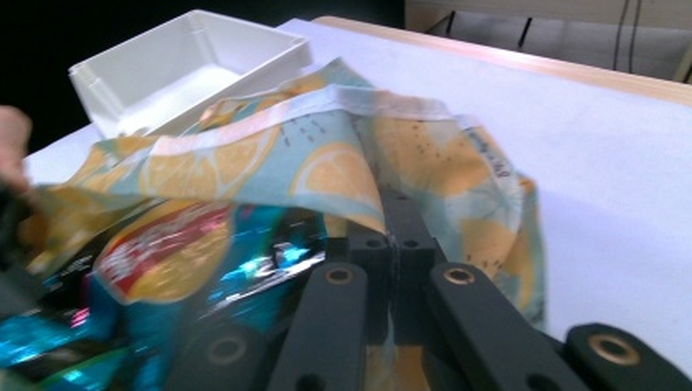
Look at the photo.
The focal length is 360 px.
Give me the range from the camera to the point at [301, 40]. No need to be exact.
36cm.

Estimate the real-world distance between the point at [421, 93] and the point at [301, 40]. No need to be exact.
14cm.

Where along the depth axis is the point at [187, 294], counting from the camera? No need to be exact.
10cm.

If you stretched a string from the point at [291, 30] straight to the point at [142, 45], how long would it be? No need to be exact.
23cm.

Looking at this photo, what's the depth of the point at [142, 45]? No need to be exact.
50cm.

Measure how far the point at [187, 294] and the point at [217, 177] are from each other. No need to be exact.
4cm.

